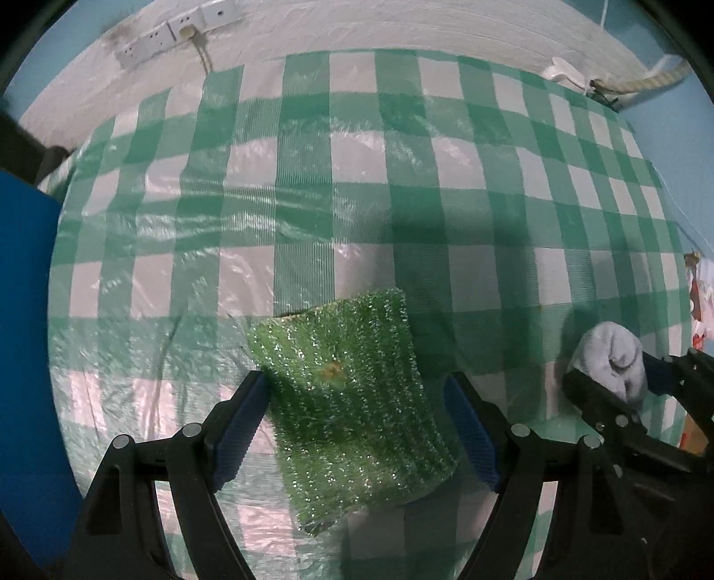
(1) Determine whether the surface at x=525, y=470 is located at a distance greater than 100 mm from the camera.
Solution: No
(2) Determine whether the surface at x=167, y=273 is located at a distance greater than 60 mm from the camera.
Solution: Yes
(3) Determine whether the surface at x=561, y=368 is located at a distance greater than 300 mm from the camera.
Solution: No
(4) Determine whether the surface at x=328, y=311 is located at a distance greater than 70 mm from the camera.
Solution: Yes
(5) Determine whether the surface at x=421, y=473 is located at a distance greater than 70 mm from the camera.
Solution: Yes
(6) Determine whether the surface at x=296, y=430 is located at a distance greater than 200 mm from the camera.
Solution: No
